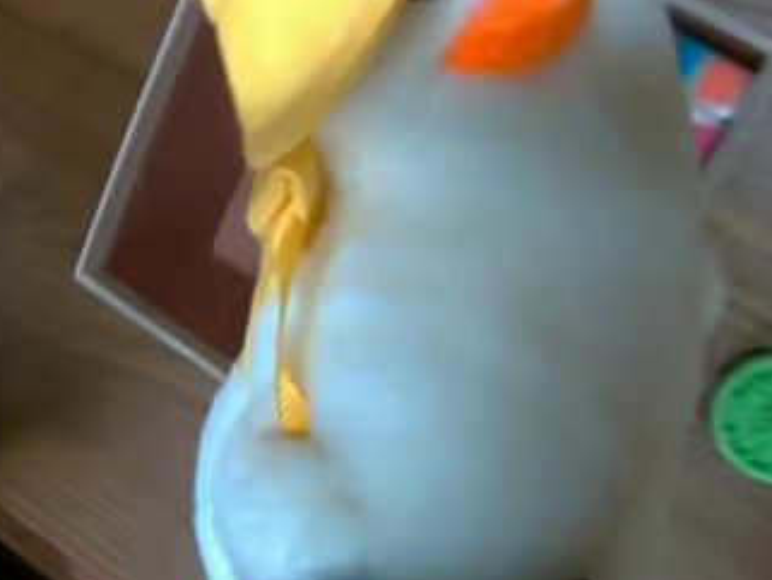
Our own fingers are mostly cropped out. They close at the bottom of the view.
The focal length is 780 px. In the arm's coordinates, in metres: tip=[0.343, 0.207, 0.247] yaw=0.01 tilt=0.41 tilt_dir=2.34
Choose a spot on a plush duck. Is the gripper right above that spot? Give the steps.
Plush duck: pixel (441, 446)
Going straight down, the gripper lands at: (436, 560)
Error right in the image: about 0.004 m
Error up in the image: about 0.019 m
Image right, in the arm's axes = (cos(yaw), sin(yaw)) = (cos(0.01), sin(0.01)) = (1.000, 0.010)
Image up, in the arm's axes = (-sin(yaw), cos(yaw)) = (-0.010, 1.000)
Move = error right * image right + error up * image up = 0.004 * (1.000, 0.010) + 0.019 * (-0.010, 1.000) = (0.004, 0.019) m
Goal = tip + move = (0.343, 0.207) + (0.004, 0.019) = (0.347, 0.226) m
Distance to move = sqrt(0.004^2 + 0.019^2) = 0.019 m
Lined up (within 0.02 m)? 0.019 < 0.02, so yes
